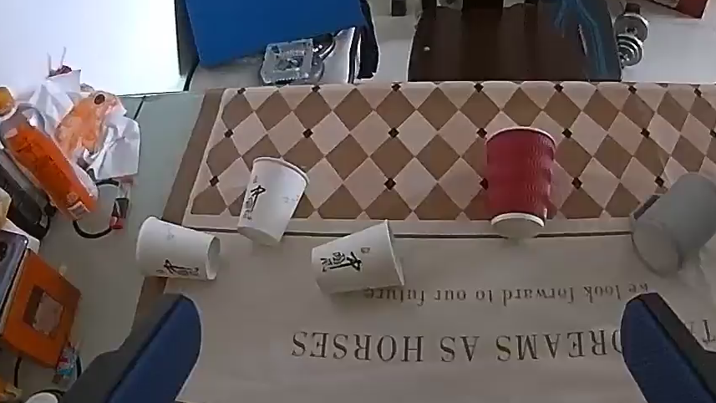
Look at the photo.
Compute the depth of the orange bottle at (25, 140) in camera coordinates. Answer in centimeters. 50.4 cm
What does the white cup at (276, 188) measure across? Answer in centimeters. 6.2 cm
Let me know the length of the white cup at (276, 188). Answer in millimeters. 103 mm
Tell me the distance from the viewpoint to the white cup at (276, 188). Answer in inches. 23.2 in
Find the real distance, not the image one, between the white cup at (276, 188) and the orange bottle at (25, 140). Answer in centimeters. 33.1 cm
